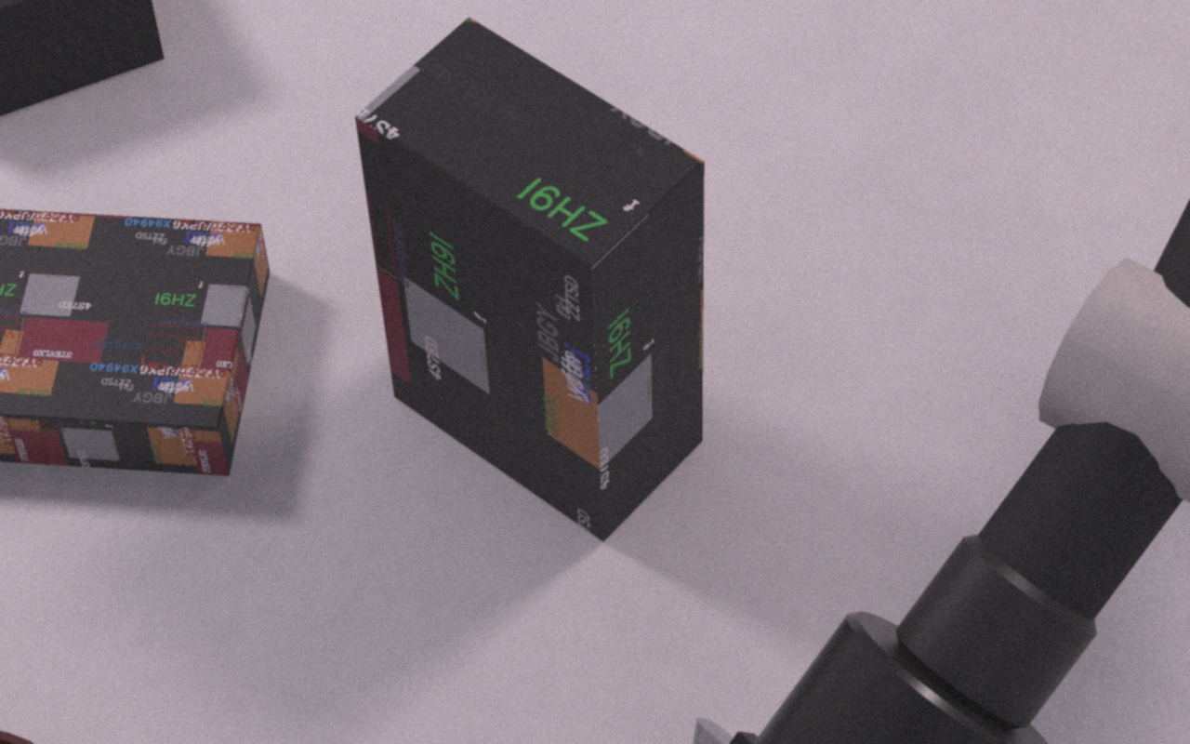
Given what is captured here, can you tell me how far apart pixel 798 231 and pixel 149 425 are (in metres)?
0.274

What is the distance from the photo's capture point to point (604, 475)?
105.4 cm

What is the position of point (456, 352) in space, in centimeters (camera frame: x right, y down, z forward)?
(-5.0, -0.7, 106.4)

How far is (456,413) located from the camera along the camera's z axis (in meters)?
1.100

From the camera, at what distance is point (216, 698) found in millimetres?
1053

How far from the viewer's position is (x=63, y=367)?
1.102 meters

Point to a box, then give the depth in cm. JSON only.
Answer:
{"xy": [538, 273], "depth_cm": 98.0}

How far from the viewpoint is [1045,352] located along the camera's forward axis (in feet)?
3.721

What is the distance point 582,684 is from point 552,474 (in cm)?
8.0

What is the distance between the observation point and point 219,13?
1251mm

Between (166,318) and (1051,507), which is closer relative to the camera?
(1051,507)

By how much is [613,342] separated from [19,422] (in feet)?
0.798

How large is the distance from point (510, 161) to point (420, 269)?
0.249 ft

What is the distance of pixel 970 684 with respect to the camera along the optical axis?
0.852 m

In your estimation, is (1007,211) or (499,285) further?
(1007,211)

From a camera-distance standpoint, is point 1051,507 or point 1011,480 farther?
point 1011,480

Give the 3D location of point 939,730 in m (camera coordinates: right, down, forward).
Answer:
(0.099, 0.103, 0.840)

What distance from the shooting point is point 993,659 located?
0.851 m
